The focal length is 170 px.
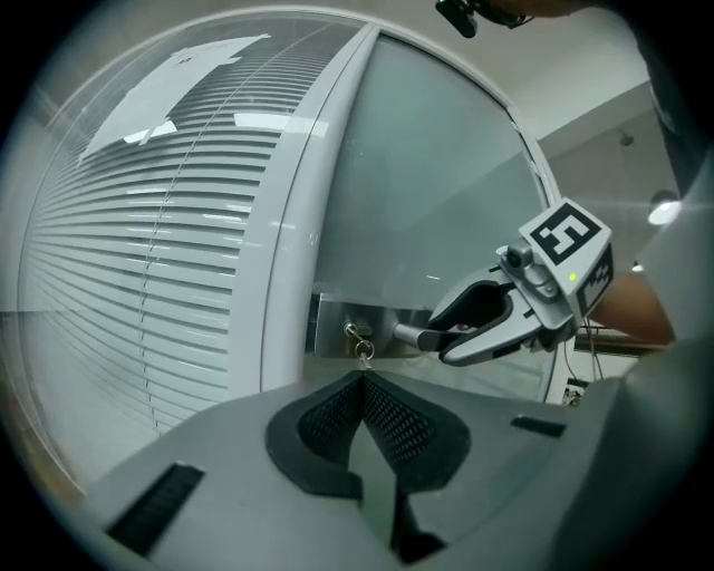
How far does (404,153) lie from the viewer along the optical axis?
0.245 meters

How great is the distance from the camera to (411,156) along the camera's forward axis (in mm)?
248

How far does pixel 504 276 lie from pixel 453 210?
0.169 metres

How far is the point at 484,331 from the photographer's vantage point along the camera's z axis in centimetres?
13.2

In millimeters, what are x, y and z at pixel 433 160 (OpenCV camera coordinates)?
(142, -241, 261)

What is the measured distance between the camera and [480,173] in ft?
0.972

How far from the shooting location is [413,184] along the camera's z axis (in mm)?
246

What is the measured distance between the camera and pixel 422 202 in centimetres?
24.9

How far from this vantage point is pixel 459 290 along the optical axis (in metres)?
0.177

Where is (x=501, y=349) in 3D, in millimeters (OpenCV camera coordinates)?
(123, 55, 115)

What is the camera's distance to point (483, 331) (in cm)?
13.2

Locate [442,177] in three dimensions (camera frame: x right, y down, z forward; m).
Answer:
(0.156, -0.203, 0.264)

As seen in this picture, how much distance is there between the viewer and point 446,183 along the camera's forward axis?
0.266 m
